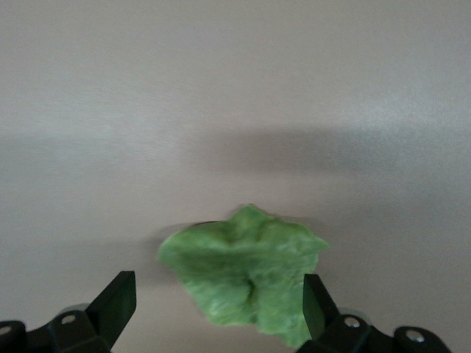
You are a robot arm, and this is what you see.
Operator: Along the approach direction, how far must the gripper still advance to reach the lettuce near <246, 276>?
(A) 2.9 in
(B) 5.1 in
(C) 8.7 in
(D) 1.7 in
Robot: D
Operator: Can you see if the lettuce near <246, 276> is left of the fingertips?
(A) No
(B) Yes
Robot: A
